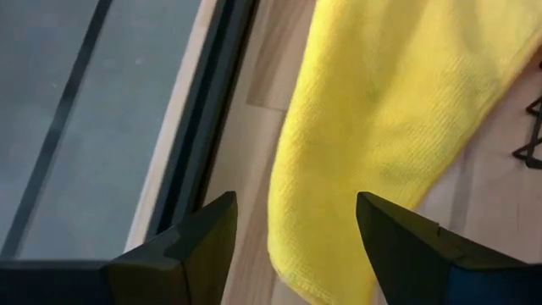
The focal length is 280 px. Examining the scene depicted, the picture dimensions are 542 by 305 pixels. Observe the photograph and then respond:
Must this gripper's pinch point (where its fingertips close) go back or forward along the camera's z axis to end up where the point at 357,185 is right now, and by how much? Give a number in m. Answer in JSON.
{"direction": "forward", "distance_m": 0.028}

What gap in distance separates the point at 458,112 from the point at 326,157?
0.07m

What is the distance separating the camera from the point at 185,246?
0.06 m

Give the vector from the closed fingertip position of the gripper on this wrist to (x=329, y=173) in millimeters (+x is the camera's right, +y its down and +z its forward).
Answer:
(16, -10, 21)

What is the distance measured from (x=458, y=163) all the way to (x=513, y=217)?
0.111 ft

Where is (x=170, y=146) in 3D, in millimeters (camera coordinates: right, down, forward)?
(-57, -5, 152)

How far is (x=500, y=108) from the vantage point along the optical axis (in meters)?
0.14

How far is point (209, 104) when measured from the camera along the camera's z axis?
0.15 m

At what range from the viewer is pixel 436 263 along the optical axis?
0.203 feet

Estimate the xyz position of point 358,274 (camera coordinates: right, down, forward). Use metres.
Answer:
(0.041, 0.057, 0.130)

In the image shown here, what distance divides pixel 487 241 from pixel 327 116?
9.7 centimetres

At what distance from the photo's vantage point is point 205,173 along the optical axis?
154 millimetres

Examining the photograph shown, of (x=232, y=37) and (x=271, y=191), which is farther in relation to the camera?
(x=232, y=37)

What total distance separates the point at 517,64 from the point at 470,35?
26 mm

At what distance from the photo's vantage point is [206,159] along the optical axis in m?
0.15

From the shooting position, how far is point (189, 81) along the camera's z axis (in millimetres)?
157

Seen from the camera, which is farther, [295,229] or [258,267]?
[258,267]

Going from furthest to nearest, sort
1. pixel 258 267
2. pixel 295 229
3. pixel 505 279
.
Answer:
pixel 258 267 > pixel 295 229 > pixel 505 279

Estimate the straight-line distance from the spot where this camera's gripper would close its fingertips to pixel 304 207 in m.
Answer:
0.01

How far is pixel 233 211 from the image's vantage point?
0.10 metres

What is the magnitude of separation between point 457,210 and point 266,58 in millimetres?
131

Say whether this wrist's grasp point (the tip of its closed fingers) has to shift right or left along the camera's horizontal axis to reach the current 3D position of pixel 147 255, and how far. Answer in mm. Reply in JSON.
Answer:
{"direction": "left", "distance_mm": 37}

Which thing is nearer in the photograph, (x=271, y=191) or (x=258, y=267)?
(x=271, y=191)

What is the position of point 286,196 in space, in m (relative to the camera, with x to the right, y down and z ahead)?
(0.006, 0.018, 0.122)

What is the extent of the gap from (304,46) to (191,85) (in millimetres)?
69

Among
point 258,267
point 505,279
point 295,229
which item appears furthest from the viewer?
point 258,267

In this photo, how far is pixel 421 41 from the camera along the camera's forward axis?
0.14 metres
